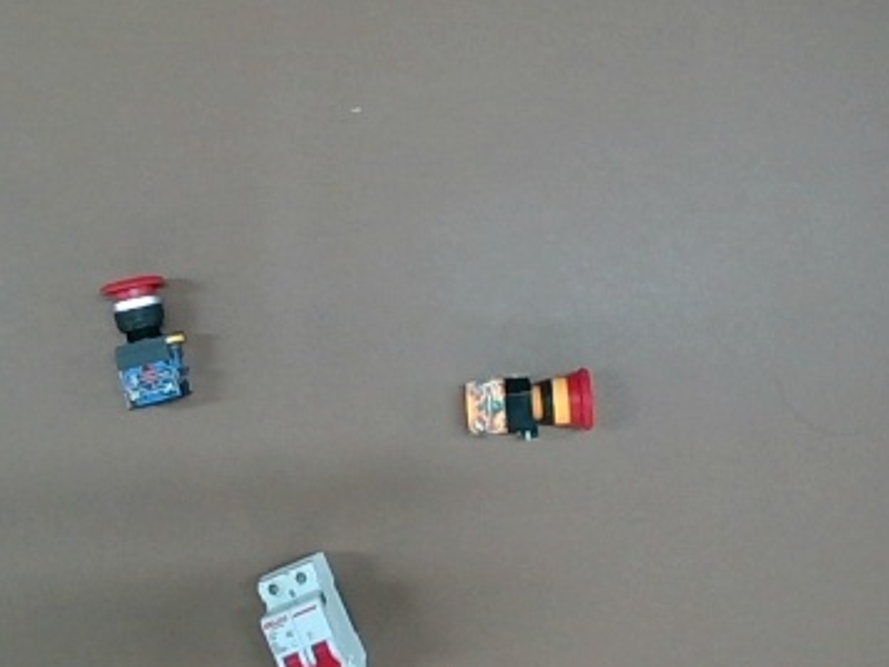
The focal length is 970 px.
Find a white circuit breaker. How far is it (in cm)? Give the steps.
Pixel: (312, 640)
Endpoints: (271, 645), (347, 614)
Size in pixels = sqrt((347 - 271)^2 + (645 - 614)^2) = 82 px
True size: about 4.9 cm
Depth = focal length * true size / size in pixels = 970 * 4.9 / 82 = 58.0 cm
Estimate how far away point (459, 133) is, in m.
0.613
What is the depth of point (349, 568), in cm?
60.9
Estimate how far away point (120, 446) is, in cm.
60.9
